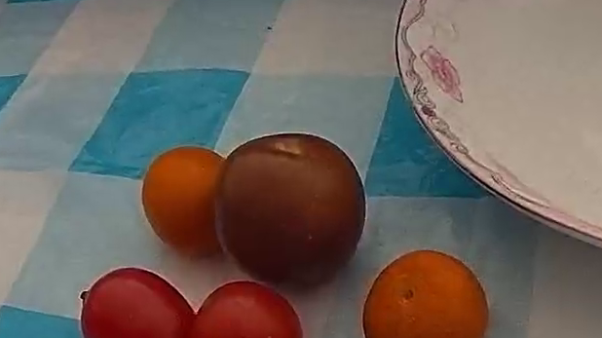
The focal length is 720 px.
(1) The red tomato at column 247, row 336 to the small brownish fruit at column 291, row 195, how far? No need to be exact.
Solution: ~38 millimetres
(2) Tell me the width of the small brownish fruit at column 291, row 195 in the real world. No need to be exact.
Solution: ~40 millimetres
